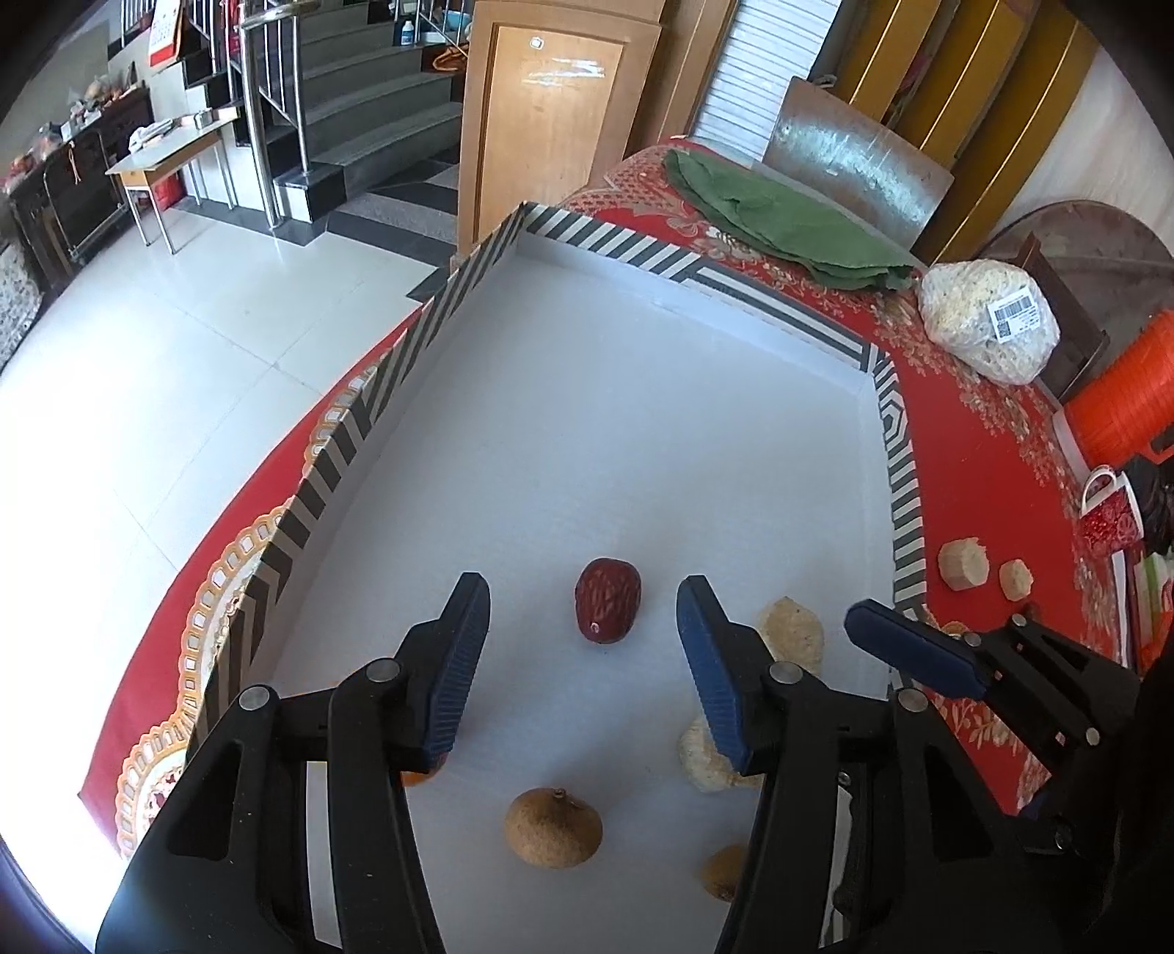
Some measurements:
The width of the red date at 607,599 is 22 millimeters.
In this photo, of the white tray at 587,411 and the red date at 607,599, the more distant one is the white tray.
